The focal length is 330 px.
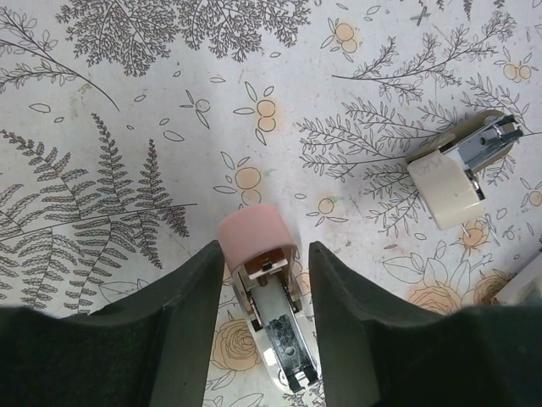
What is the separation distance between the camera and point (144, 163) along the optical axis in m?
0.156

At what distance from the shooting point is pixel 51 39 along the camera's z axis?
0.150 meters

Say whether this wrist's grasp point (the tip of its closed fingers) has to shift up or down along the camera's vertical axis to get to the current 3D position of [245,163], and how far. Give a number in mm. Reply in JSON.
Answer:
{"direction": "up", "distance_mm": 41}

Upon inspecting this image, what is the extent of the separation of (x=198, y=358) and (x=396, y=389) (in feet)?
0.219

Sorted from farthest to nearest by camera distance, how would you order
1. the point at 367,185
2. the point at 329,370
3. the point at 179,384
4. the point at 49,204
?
1. the point at 367,185
2. the point at 49,204
3. the point at 329,370
4. the point at 179,384

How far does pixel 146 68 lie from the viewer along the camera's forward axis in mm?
157

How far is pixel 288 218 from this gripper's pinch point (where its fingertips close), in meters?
0.026

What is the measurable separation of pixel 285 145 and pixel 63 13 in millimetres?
120

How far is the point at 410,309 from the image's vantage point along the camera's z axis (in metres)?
0.075

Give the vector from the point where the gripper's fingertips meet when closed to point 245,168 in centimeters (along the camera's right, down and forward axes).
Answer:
(-1.0, -3.8, 1.6)

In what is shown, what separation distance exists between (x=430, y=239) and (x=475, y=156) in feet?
0.161

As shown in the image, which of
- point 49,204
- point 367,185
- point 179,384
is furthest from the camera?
point 367,185

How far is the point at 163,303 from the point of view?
3.16 inches

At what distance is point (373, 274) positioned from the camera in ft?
0.577

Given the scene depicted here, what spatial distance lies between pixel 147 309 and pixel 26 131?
0.123 meters

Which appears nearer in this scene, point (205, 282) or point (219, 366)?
point (205, 282)

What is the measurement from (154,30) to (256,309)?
5.53 inches

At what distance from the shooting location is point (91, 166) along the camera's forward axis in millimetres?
152

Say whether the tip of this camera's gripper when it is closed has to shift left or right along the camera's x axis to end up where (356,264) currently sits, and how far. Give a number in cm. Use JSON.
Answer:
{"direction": "right", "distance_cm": 4.8}

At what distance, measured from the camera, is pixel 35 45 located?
0.488 feet

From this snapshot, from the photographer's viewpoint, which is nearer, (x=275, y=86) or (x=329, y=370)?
(x=329, y=370)

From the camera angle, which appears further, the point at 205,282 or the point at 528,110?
the point at 528,110

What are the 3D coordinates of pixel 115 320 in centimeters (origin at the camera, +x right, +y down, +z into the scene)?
(-3.1, 2.2, 6.3)

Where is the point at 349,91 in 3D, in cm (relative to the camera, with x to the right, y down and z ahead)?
(4.1, -6.2, 17.5)

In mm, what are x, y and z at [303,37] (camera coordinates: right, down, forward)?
(16, -89, 171)

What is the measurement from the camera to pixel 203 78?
162 mm
